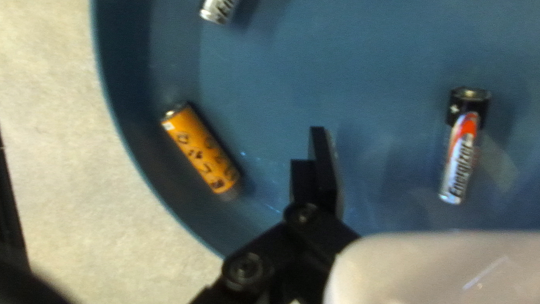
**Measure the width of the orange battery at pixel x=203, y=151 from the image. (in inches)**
0.6 in wide.

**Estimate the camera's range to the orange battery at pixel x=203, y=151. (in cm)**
17.5 cm or so.

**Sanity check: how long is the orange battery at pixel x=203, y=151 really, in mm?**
I'd put the orange battery at pixel x=203, y=151 at 44 mm.

